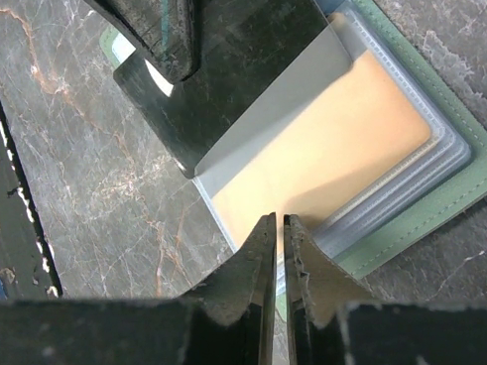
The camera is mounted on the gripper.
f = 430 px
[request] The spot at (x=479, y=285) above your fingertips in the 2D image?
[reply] no
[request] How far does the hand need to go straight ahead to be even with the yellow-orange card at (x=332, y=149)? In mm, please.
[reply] about 16 mm
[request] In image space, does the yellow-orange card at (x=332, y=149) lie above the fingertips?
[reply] yes
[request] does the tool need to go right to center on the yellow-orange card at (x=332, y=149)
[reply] yes
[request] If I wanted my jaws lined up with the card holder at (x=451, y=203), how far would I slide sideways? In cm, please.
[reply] right: 5.4 cm
